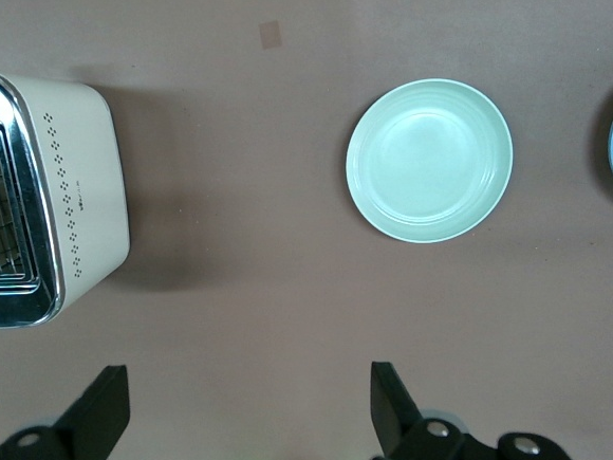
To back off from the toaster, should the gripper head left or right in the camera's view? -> right
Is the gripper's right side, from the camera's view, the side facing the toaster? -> no
